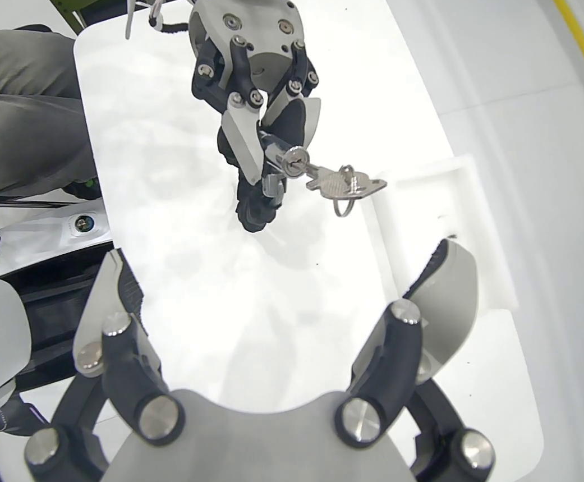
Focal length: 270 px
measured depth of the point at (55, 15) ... 40.6 in
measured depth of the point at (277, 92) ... 7.5 in
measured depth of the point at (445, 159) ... 17.3 in
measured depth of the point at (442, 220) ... 18.2 in
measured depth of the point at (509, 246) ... 46.0 in
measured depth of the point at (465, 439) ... 2.8 in
